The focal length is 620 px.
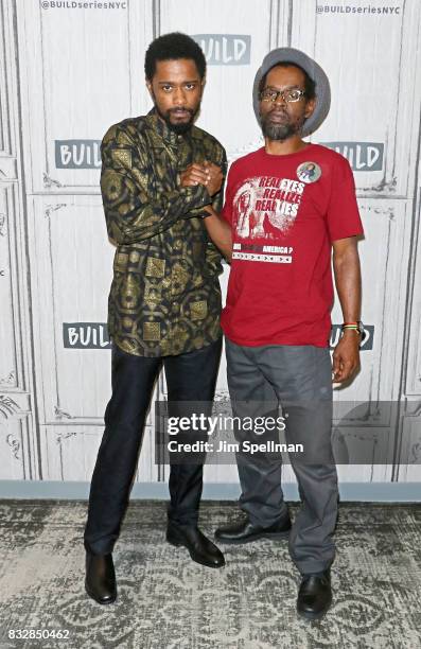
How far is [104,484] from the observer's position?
7.75ft

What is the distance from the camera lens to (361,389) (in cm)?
314

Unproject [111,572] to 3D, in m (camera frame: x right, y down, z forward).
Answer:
(-0.38, 0.96, 2.42)

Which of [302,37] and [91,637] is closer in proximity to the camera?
[91,637]

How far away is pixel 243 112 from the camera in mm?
2842

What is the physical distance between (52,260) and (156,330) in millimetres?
939

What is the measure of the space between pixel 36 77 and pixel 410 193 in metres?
1.79

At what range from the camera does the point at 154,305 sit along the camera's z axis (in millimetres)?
2295

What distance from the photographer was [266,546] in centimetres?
277

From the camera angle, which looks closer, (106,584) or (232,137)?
(106,584)

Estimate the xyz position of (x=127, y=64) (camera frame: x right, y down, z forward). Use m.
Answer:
(-0.37, -1.16, 2.78)

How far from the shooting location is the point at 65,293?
3.02 m

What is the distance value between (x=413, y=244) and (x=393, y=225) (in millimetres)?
133

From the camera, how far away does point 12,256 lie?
2.98m

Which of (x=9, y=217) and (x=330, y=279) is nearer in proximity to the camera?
(x=330, y=279)

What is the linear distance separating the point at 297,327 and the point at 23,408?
5.23 ft

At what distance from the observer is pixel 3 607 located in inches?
92.3

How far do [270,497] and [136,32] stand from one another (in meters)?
2.14

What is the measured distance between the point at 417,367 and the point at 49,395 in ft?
6.09

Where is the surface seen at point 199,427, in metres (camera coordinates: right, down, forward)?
(-0.05, 0.44, 2.67)

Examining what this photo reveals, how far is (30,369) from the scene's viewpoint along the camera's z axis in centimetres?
311
